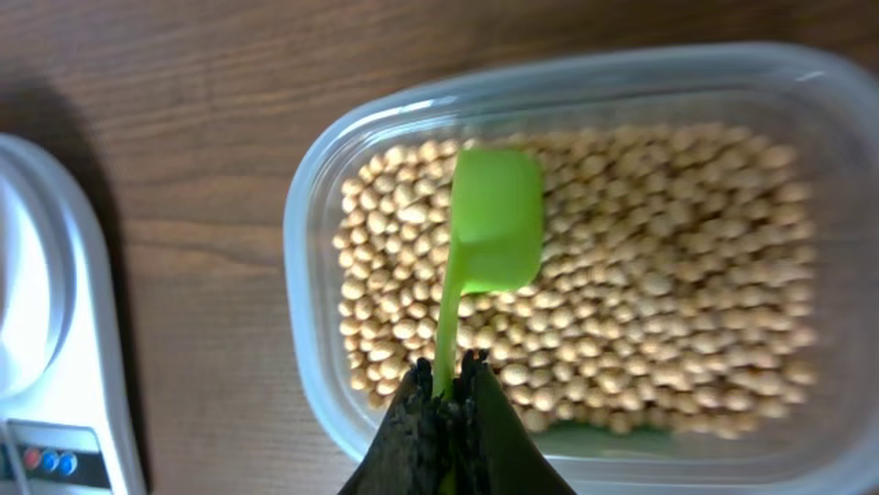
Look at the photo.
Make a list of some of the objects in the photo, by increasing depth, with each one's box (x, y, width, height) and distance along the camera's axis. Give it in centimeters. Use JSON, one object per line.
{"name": "clear plastic container", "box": [284, 44, 595, 450], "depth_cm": 10.0}
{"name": "white kitchen scale", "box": [0, 135, 146, 360], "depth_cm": 24.1}

